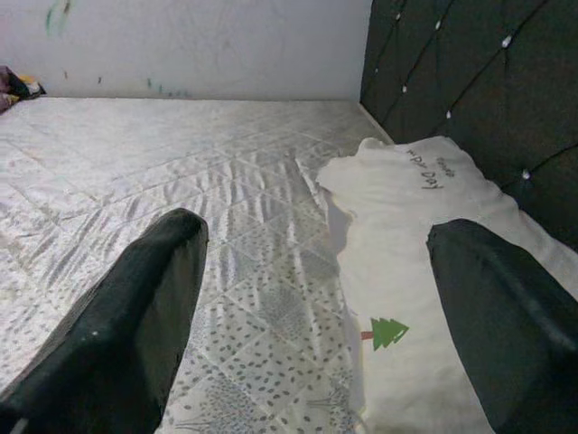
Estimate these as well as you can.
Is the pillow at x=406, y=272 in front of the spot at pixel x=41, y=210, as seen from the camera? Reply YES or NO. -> YES
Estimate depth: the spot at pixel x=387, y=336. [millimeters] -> 432 mm
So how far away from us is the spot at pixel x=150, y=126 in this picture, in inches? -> 47.7 in
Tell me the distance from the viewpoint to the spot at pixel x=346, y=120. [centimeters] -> 131.4 cm
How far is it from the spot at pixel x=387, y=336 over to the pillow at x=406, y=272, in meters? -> 0.088 m
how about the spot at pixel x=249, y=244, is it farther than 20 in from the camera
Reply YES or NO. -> YES
